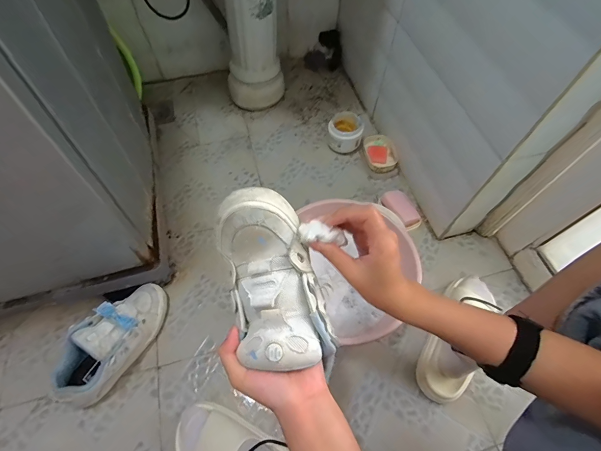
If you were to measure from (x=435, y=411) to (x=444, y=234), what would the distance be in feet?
1.345

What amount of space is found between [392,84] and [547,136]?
1.406ft

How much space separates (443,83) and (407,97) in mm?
160

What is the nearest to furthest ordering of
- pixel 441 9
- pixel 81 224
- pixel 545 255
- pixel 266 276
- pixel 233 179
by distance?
pixel 266 276
pixel 81 224
pixel 441 9
pixel 545 255
pixel 233 179

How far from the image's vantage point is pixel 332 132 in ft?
3.076

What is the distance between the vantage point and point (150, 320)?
675 mm

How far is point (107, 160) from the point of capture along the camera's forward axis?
532 mm

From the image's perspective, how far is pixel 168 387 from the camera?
64.6 centimetres

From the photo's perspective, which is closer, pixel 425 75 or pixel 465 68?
pixel 465 68

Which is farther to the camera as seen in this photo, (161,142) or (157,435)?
(161,142)

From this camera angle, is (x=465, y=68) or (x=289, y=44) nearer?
(x=465, y=68)

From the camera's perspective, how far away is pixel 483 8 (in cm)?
52.1

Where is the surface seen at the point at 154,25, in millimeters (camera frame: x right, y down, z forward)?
(-478, -652, 1034)

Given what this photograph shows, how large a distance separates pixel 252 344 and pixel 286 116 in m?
0.912

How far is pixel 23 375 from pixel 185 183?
55.1cm

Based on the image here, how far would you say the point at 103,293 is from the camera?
694 millimetres

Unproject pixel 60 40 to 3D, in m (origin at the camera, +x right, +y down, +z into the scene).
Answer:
(-0.333, -0.257, 0.440)

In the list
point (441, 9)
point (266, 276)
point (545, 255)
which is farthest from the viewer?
point (545, 255)

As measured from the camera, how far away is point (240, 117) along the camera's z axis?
1.051 m

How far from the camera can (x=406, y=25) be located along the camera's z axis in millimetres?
775

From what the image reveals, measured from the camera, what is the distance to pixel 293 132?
104.1 cm

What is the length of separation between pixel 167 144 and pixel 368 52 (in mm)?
693

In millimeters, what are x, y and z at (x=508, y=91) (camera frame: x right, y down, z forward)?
(340, -219, 522)
